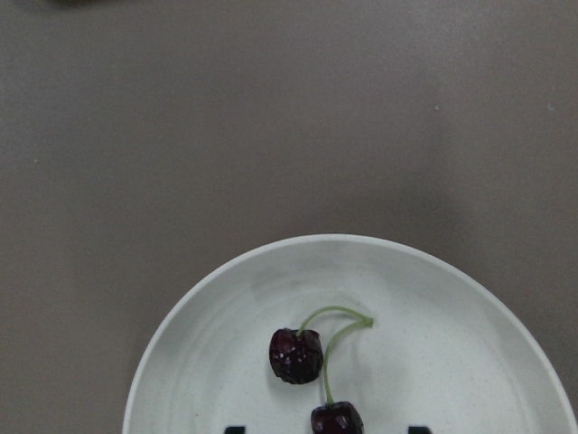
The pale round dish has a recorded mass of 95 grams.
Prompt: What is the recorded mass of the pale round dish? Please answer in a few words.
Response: 95 grams

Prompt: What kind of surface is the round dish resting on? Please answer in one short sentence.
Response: The dish is resting on a plain, brownish-grey surface.

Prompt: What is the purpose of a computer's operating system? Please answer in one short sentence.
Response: An operating system manages a computer's hardware and allows other programs to run.

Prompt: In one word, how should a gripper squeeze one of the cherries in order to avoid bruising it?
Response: Gently

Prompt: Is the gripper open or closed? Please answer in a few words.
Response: The gripper is open.

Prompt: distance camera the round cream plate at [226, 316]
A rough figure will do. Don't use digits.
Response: Twenty-one centimetres.

